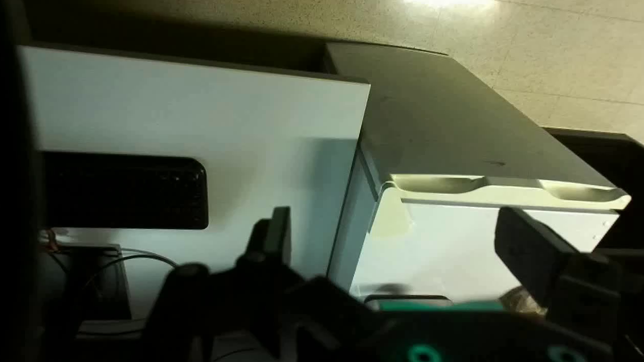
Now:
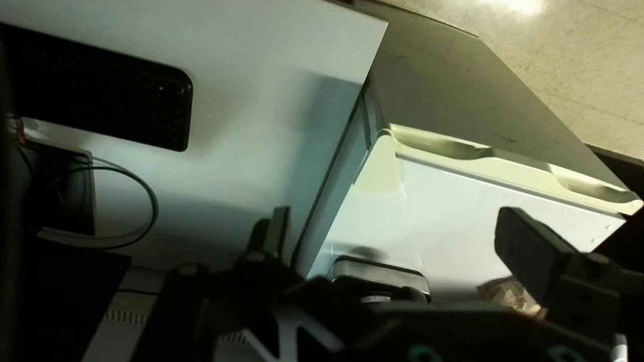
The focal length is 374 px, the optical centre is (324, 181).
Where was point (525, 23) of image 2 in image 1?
[487, 33]
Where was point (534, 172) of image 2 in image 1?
[527, 191]
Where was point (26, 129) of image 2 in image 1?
[57, 237]
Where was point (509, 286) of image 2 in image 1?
[528, 293]
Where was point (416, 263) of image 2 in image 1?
[438, 288]
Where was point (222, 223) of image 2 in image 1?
hidden
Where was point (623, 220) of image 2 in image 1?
[617, 215]
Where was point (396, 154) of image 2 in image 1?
[402, 199]
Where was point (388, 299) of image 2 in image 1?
hidden
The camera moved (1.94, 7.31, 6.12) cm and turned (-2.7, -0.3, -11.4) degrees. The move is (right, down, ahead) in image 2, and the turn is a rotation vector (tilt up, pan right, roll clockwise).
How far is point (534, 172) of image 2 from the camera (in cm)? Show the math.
In image 1: (527, 191)
Lens distortion: small
Without the rotation = (527, 191) rotated by (2.7, 0.3, 11.4) degrees = (525, 214)
Shift in y = 214 - 172 = 42 px
Pixels from centre = 214 - 181 = 33 px
Depth = (focal length × move down - pixels from centre × move ahead) / shift = (374 × 7.31 - 33 × 6.12) / 42 = (2733.94 - 201.96) / 42 = 2531.98 / 42 = 60.3 cm
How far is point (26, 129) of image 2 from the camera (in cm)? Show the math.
In image 1: (57, 237)
Lens distortion: small
Without the rotation = (57, 237) rotated by (2.7, 0.3, 11.4) degrees = (57, 166)
Shift in y = 166 - 129 = 37 px
Pixels from centre = 166 - 181 = -15 px
Depth = (focal length × move down - pixels from centre × move ahead) / shift = (374 × 7.31 - (-15) × 6.12) / 37 = (2733.94 - (-91.8)) / 37 = 2825.74 / 37 = 76.4 cm
